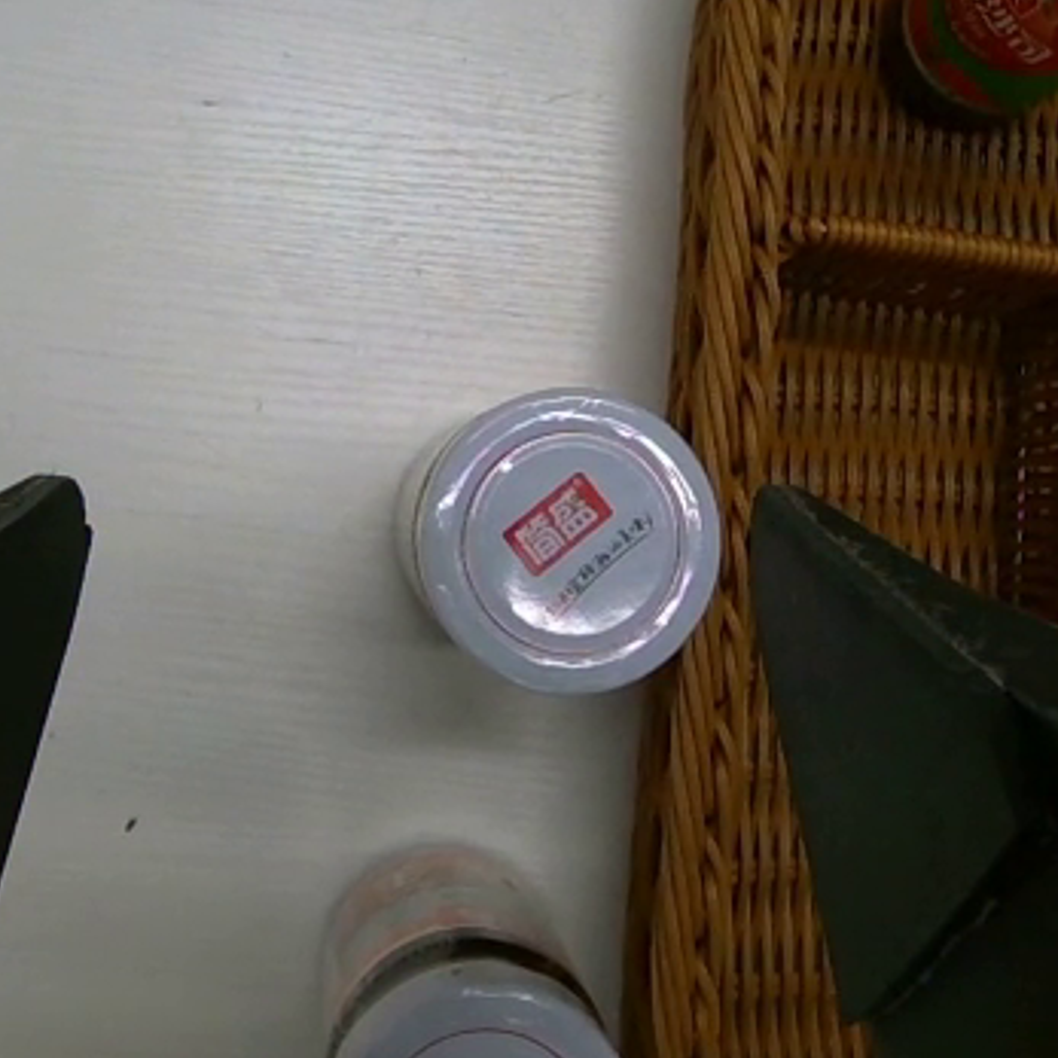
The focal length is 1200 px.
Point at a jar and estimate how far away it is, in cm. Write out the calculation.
Pixel: (559, 522)
Opposite edges: (497, 407), (633, 680)
Size in pixels = √((633 − 497)² + (680 − 407)²) = 305 px
True size ≈ 6.1 cm
Distance from the camera = focal length × true size / size in pixels = 1200 × 6.1 / 305 = 24.0 cm
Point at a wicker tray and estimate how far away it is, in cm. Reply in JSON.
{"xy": [946, 330], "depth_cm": 34.5}
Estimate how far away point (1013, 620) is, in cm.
9.8
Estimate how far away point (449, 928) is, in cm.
25.7
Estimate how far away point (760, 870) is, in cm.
32.2
